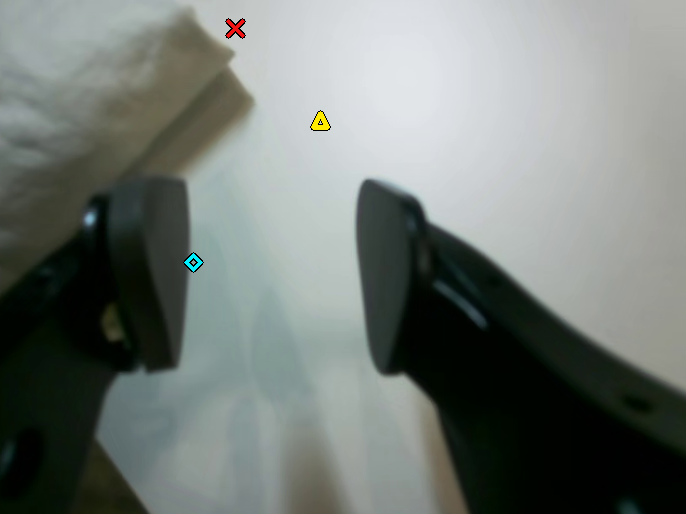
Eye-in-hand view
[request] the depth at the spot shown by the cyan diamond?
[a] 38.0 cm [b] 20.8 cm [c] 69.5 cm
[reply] b
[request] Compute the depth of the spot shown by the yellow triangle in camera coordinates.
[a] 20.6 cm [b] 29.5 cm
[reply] a
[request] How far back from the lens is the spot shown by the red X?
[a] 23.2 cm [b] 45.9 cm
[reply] a
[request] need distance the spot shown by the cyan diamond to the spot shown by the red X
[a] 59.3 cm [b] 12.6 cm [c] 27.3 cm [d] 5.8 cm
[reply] b
